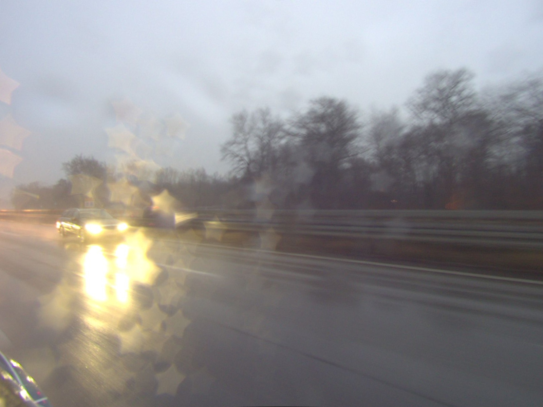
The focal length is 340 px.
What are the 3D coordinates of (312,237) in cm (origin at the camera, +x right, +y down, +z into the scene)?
(144, 117, 1176)

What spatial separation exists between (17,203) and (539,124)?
33.5m

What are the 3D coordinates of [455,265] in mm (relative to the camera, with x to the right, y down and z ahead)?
(4451, 1444, 8043)

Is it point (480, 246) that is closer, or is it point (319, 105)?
point (319, 105)

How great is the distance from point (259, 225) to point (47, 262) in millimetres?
6894

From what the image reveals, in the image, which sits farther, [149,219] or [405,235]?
[149,219]

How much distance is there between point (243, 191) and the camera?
69755mm

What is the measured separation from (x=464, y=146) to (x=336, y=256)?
2844 cm

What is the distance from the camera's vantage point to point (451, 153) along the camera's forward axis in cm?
5310

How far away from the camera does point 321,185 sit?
165 feet

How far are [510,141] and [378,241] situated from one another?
28.0 meters

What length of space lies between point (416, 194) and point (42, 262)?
35.5 ft

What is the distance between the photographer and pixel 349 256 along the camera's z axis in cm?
984

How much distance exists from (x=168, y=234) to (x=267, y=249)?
23.6ft

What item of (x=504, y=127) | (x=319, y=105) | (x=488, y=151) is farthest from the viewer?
(x=488, y=151)

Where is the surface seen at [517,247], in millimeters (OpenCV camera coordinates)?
(5948, 1025, 8024)

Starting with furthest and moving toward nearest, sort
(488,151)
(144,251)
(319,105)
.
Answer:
(488,151), (144,251), (319,105)

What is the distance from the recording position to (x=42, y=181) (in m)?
3.75

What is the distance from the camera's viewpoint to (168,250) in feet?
40.6

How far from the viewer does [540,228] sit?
7468mm

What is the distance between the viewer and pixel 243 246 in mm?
13055

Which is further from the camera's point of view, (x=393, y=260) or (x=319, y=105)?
(x=393, y=260)

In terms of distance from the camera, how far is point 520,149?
27764 millimetres
